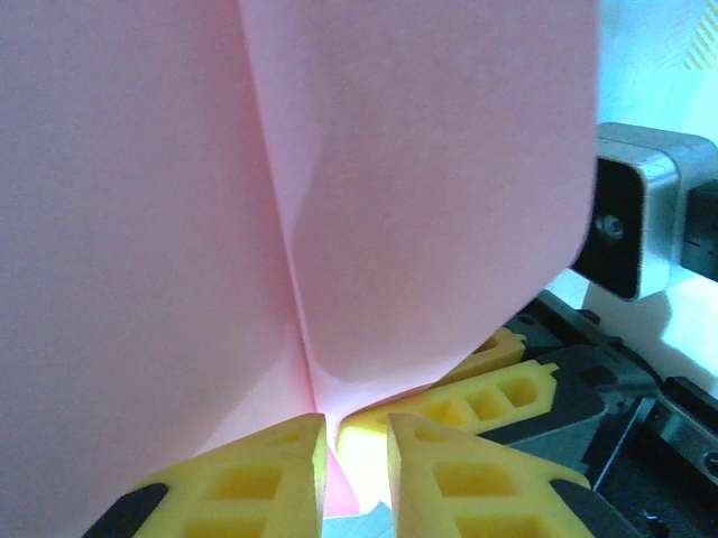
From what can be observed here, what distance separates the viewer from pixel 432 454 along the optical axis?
71 mm

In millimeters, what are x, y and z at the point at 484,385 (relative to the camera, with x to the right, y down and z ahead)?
(38, 33, 126)

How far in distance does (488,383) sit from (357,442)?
0.041 m

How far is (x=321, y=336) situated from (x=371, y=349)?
0.047 feet

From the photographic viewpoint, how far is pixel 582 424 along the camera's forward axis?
0.112 metres

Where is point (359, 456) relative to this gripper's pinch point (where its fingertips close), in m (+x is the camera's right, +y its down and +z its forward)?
(0.001, 0.017, 0.030)

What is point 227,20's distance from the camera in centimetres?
7.4

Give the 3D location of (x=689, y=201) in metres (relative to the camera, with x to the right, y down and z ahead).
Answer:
(0.082, -0.017, 0.106)

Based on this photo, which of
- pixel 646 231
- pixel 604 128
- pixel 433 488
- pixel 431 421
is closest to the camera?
pixel 433 488

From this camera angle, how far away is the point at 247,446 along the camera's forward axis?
0.074 m

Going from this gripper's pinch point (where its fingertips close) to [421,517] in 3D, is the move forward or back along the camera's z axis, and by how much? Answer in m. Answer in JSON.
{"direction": "back", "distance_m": 0.034}

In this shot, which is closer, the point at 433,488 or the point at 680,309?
the point at 433,488

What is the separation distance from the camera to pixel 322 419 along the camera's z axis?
0.087 m

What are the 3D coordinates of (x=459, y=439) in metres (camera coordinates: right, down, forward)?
(0.018, 0.029, 0.076)

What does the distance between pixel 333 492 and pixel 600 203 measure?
0.118 metres

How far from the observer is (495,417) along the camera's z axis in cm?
11.7

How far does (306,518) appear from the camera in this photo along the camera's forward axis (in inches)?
2.42

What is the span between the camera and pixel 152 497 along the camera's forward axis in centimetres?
6.0

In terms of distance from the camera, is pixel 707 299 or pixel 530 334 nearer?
pixel 707 299

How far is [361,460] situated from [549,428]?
0.051 meters

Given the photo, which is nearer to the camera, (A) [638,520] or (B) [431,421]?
(B) [431,421]

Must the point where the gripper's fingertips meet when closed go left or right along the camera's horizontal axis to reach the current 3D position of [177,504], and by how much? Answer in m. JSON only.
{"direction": "left", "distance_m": 0.024}

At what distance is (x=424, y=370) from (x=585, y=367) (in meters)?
0.046

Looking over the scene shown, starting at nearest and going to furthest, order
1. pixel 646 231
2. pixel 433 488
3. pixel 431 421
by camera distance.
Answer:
1. pixel 433 488
2. pixel 431 421
3. pixel 646 231

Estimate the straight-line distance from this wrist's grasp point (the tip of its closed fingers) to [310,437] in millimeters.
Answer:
18

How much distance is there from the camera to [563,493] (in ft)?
0.196
